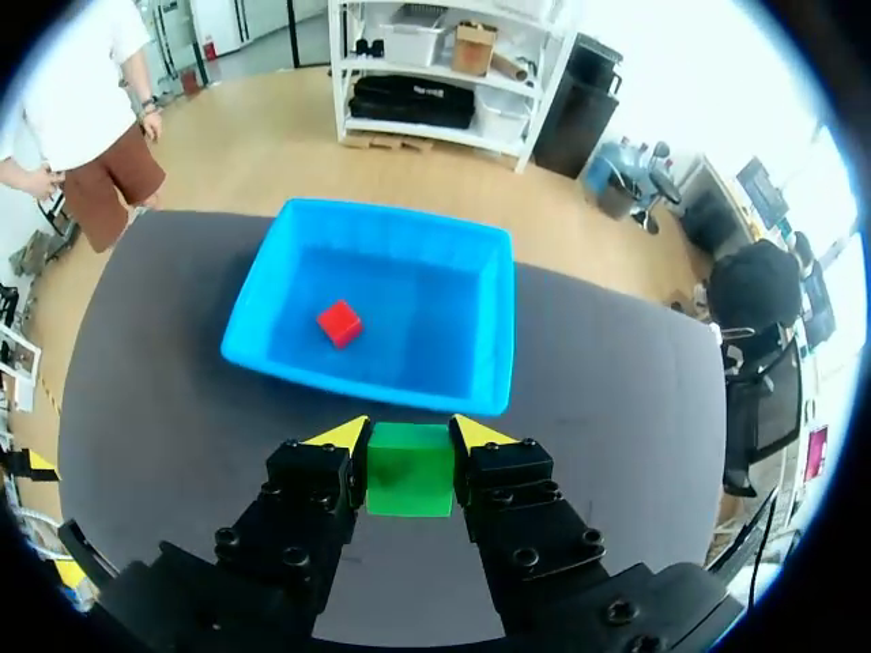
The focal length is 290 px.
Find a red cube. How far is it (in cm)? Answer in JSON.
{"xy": [340, 323], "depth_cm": 25.0}
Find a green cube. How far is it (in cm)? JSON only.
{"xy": [410, 463], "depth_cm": 9.7}
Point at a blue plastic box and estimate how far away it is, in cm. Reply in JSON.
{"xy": [428, 279], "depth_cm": 31.1}
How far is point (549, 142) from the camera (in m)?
1.383
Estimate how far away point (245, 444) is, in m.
0.226
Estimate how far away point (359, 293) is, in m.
0.297
